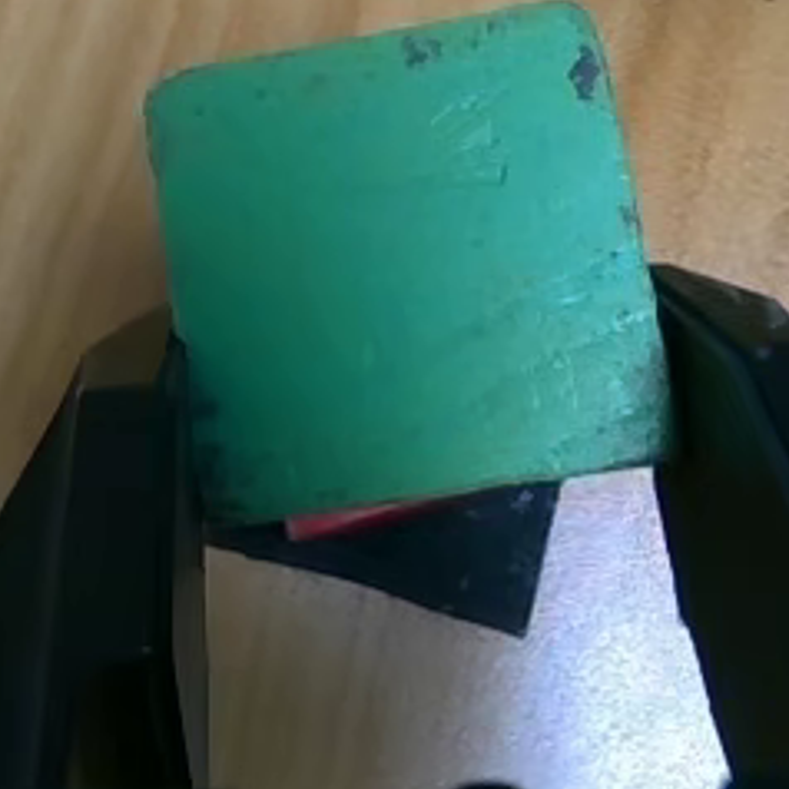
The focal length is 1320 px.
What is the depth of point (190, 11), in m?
0.211
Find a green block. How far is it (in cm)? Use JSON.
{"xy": [412, 260], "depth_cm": 11.7}
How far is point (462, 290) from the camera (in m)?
0.116
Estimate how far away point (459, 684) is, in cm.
18.6
